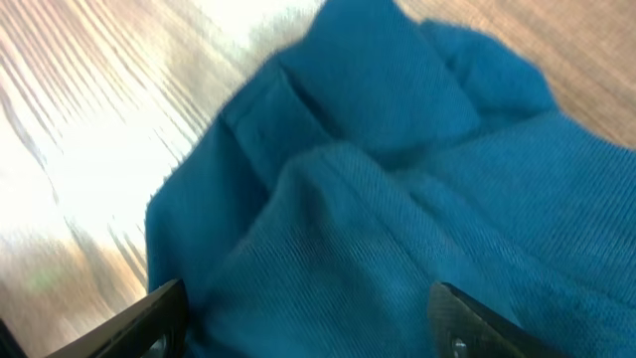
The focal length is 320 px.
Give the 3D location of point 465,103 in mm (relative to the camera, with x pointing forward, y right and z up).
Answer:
(155, 73, 36)

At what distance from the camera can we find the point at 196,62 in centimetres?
22.0

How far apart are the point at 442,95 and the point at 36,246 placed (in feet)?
0.994

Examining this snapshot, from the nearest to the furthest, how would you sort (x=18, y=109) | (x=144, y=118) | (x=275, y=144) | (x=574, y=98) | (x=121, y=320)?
(x=121, y=320) → (x=275, y=144) → (x=574, y=98) → (x=144, y=118) → (x=18, y=109)

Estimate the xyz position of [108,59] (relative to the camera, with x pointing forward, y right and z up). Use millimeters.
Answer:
(234, -151, 87)

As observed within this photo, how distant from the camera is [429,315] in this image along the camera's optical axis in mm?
93

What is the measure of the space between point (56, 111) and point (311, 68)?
21.3 centimetres

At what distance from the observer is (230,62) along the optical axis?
0.706 ft

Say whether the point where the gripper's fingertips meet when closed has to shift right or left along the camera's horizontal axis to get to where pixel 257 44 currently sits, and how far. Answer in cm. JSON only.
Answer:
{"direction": "left", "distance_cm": 3.7}

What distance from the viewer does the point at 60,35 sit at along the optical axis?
0.243m

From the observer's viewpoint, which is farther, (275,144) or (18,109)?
(18,109)

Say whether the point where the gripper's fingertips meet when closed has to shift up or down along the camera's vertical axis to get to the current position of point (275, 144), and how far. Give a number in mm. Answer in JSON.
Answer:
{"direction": "up", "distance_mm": 51}

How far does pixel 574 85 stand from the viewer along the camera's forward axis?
0.175 metres

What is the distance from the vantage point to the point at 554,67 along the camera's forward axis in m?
0.177

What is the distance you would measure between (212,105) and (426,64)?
13.9cm

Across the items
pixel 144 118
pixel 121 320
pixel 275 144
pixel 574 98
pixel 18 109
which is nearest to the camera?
pixel 121 320

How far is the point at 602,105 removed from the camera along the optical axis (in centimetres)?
17.2

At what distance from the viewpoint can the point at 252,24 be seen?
213 millimetres

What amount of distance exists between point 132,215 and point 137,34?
0.130m

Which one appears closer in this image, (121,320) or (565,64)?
(121,320)

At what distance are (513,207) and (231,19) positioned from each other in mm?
202

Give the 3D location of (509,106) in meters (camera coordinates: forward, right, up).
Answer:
(0.157, 0.095, 0.035)

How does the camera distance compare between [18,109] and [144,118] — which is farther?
[18,109]

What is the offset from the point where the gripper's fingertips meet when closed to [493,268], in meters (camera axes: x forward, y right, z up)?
(0.047, 0.079, -0.005)

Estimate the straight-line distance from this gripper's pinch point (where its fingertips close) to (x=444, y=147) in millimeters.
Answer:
101

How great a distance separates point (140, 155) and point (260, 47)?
0.373 feet

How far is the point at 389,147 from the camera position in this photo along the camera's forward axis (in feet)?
0.510
